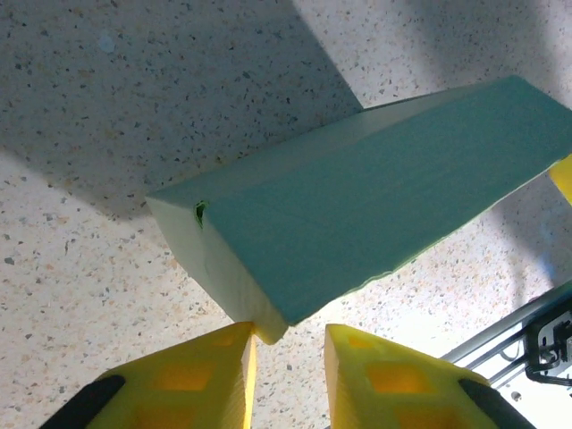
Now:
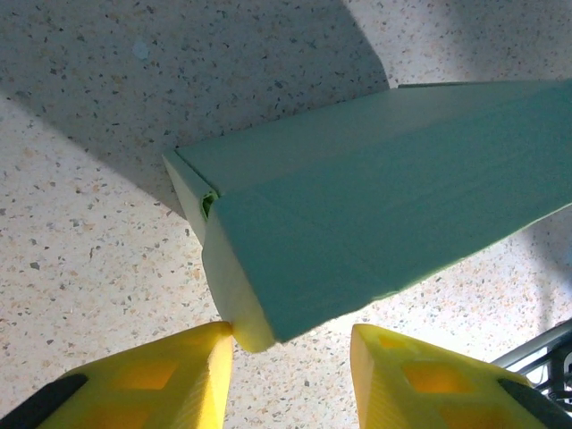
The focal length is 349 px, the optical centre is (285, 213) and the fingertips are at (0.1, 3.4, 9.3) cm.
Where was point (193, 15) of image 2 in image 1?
[157, 8]
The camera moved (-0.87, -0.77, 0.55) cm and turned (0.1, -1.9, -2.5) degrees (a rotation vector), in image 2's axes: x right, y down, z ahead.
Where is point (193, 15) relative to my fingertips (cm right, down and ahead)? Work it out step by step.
Same point in image 1: (157, 8)
Lens distortion: small
Without the rotation = (157, 8) rotated by (-0.1, 1.9, 2.5) degrees = (179, 6)
Disparity in x = 179 − 193 = -14 px
Pixels from centre = 179 − 285 = -106 px
Depth = (focal length × move right − pixels from centre × move ahead) ÷ disparity = (349 × (-0.87) − (-106) × 0.55) ÷ (-14) = (-303.63 − (-58.3)) ÷ (-14) = -245.33 ÷ (-14) = 17.5 cm
Right of the camera = (x − centre x) × depth ÷ focal length = (193 − 285) × 17.5 ÷ 349 = -4.6 cm
Down from the camera = (y − centre y) × depth ÷ focal length = (15 − 213) × 17.5 ÷ 349 = -9.9 cm
From the fingertips = (right, down, depth) − fingertips = (-4.6, -9.9, 17.5) − (0.1, 3.4, 9.3) = (-4.7, -13.3, 8.2) cm
Is that point where the fingertips would close? no
